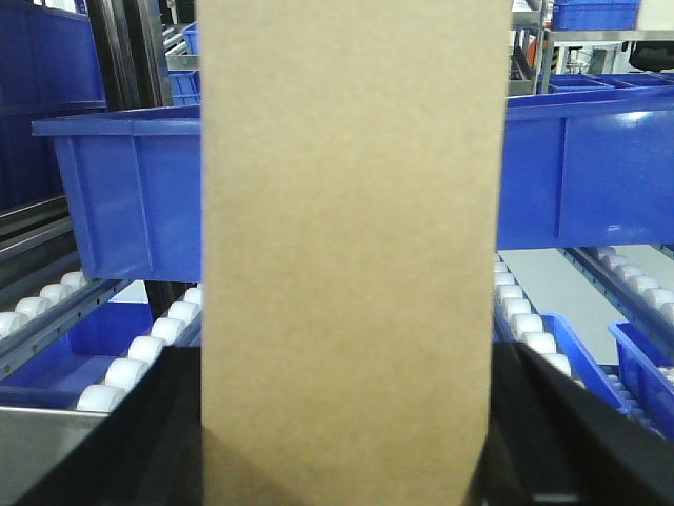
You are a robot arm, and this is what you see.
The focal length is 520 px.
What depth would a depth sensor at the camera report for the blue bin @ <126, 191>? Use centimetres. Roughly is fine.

54

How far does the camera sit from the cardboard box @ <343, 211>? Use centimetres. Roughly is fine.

8

